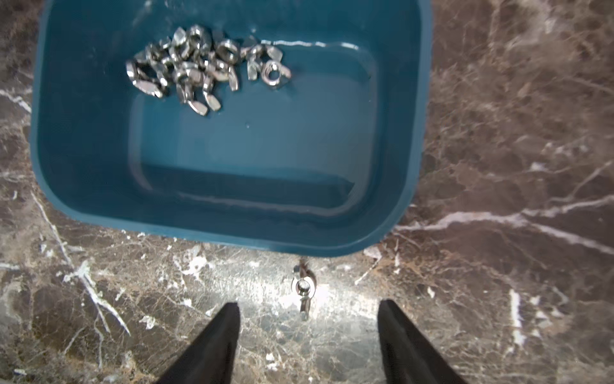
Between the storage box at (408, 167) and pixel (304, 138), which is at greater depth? pixel (304, 138)
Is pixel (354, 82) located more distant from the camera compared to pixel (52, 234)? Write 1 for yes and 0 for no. 0
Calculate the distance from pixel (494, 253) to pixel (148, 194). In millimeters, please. 293 mm
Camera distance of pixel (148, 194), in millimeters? 194 mm
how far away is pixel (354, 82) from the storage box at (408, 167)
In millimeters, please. 100 mm
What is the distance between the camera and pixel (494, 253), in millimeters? 167 mm
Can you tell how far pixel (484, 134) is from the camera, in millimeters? 168 mm
